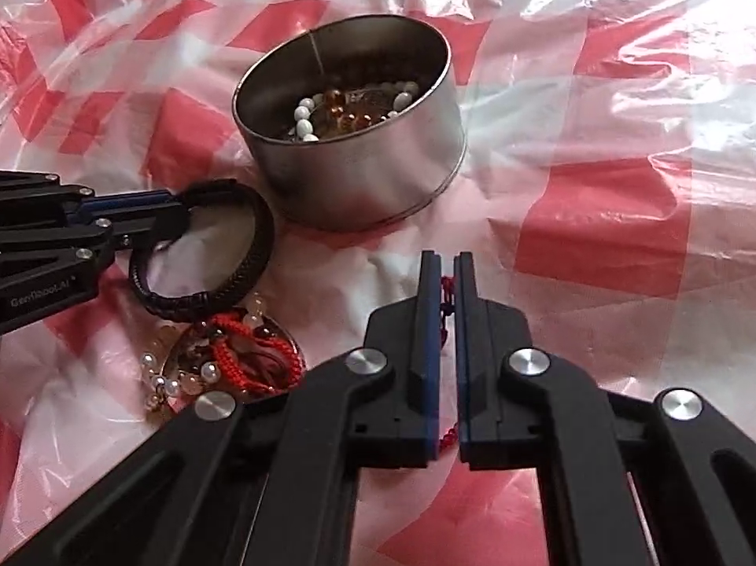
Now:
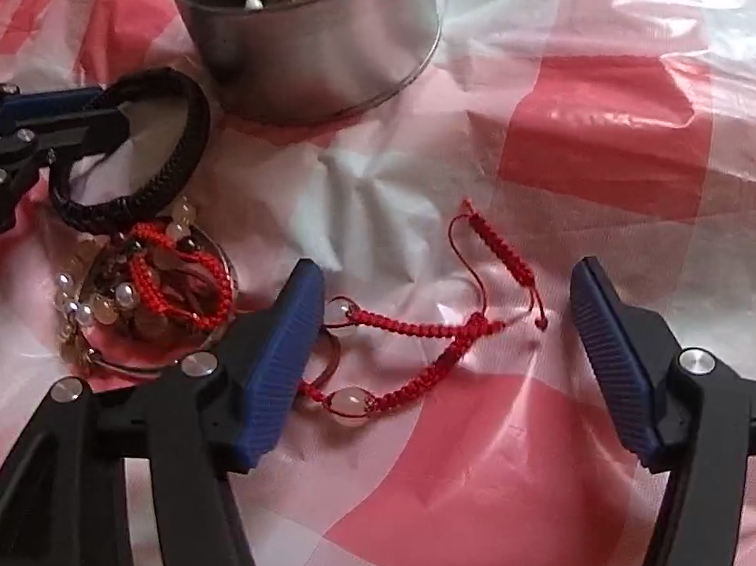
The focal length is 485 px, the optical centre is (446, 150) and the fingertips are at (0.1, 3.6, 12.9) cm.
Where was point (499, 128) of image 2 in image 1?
[514, 231]
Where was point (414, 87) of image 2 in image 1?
[445, 196]
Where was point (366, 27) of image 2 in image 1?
[403, 151]
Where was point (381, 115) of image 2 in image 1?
[418, 222]
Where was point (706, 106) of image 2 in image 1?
[687, 198]
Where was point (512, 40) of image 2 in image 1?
[526, 151]
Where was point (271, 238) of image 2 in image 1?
[331, 325]
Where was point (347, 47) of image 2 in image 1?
[387, 168]
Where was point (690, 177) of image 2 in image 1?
[672, 260]
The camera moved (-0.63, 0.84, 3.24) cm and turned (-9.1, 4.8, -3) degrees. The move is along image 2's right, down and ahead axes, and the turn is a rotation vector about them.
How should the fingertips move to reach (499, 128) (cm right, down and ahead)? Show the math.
In image 1: (514, 231)
Lens distortion: small
Without the rotation = (514, 231) rotated by (9.1, -4.8, 3) degrees = (470, 155)
Parallax in x = 470 - 499 = -29 px
Pixels from centre = 470 - 446 = 24 px
Depth = (focal length * move right - pixels from centre * move ahead) / parallax = (485 * (-0.63) - 24 * 3.24) / (-29) = (-305.55 - 77.76) / (-29) = -383.31 / (-29) = 13.2 cm
Right of the camera = (x - centre x) * depth / focal length = (499 - 446) * 13.2 / 485 = 1.4 cm
Down from the camera = (y - centre y) * depth / focal length = (128 - 150) * 13.2 / 485 = -0.6 cm
Offset = (right, down, depth) - fingertips = (1.4, -0.6, 13.2) - (0.1, 3.6, 12.9) = (1.3, -4.2, 0.3) cm
Between the fingers? no
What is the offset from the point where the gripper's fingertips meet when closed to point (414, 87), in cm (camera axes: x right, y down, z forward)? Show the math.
In image 1: (445, 196)
Lens distortion: small
Without the rotation = (445, 196) rotated by (9.1, -4.8, 3) degrees = (404, 118)
Parallax in y = 118 - 87 = 31 px
Pixels from centre = 118 - 150 = -32 px
Depth = (focal length * move down - pixels from centre * move ahead) / parallax = (485 * 0.84 - (-32) * 3.24) / 31 = (407.4 - (-103.68)) / 31 = 511.08 / 31 = 16.5 cm
Right of the camera = (x - centre x) * depth / focal length = (414 - 446) * 16.5 / 485 = -1.1 cm
Down from the camera = (y - centre y) * depth / focal length = (87 - 150) * 16.5 / 485 = -2.1 cm
Offset = (right, down, depth) - fingertips = (-1.1, -2.1, 16.5) - (0.1, 3.6, 12.9) = (-1.2, -5.7, 3.6) cm
Between the fingers? no
